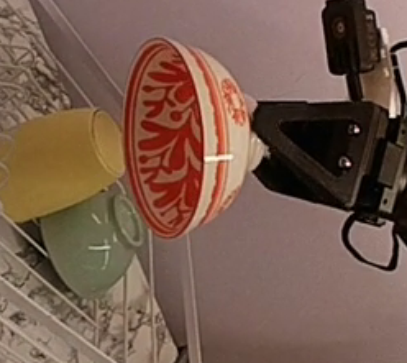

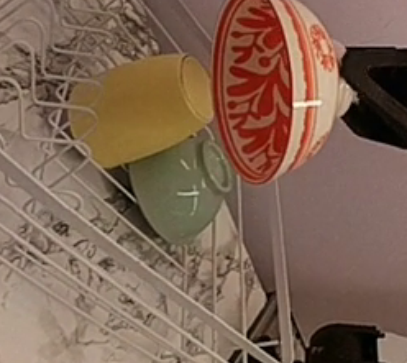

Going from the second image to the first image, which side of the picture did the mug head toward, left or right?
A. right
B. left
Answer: B. left
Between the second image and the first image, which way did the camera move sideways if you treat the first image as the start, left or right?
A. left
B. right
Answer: A. left
